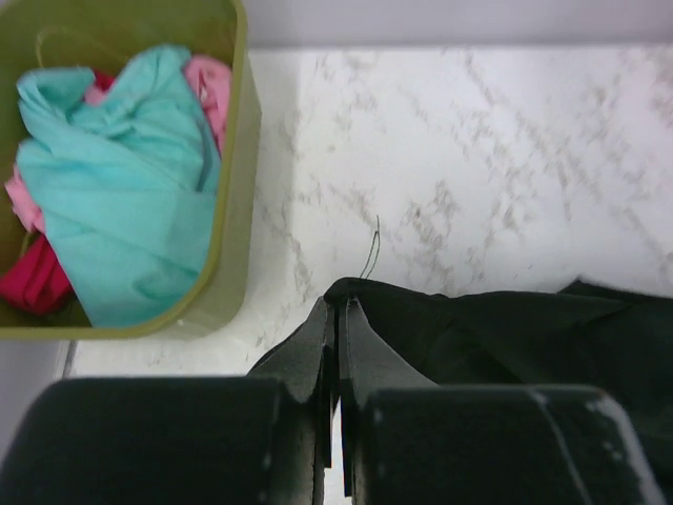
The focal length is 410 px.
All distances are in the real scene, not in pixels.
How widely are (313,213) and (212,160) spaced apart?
0.443 ft

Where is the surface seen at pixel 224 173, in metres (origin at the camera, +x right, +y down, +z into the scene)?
(-0.101, -0.070, 0.353)

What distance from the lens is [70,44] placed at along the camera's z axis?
0.49 m

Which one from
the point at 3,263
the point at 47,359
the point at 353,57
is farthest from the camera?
the point at 353,57

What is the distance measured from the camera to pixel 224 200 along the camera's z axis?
13.60 inches

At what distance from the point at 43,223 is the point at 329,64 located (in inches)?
16.40

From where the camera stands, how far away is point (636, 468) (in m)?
0.03

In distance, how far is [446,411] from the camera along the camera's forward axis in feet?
0.11

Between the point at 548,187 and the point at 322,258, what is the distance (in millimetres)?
297

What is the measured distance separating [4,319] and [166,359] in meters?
0.16

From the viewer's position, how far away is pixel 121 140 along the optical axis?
450 mm

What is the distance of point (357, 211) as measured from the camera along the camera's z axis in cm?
51.7

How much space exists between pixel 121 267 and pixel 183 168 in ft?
0.41

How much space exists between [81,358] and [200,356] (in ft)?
0.46

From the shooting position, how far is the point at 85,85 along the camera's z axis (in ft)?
1.60

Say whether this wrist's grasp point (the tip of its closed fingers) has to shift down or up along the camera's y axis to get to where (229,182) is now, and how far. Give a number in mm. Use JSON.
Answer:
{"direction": "up", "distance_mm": 80}

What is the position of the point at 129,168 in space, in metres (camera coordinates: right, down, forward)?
(-0.225, -0.090, 0.434)

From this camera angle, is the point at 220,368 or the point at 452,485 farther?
the point at 220,368

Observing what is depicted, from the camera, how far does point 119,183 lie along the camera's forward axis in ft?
1.41

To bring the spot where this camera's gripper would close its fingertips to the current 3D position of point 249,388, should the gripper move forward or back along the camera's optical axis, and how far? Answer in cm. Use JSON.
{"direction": "back", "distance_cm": 11.5}

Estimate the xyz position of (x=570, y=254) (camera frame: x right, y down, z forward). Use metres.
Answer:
(0.271, 0.000, 0.486)

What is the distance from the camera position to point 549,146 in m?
0.53

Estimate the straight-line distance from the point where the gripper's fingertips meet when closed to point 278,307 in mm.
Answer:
344

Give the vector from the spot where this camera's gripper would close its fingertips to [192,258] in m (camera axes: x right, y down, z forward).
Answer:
(-0.155, -0.014, 0.283)

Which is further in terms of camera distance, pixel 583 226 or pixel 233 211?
pixel 583 226

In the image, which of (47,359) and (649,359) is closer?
(649,359)

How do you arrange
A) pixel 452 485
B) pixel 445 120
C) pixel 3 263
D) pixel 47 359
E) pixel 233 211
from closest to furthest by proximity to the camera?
pixel 452 485, pixel 233 211, pixel 3 263, pixel 47 359, pixel 445 120
